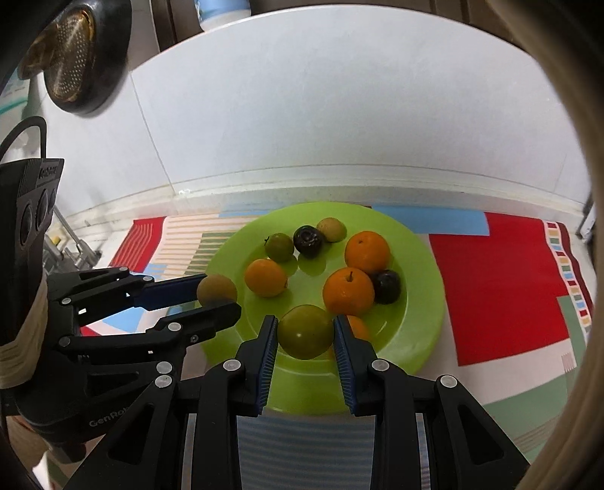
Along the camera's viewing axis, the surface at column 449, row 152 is 21 centimeters out.
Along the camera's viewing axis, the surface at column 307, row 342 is 11 centimeters out.
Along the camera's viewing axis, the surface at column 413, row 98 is 17 centimeters out.
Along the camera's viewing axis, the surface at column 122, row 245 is 28 centimeters out.
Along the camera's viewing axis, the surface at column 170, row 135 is 23 centimeters out.
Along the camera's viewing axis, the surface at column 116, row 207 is 32 centimeters out.
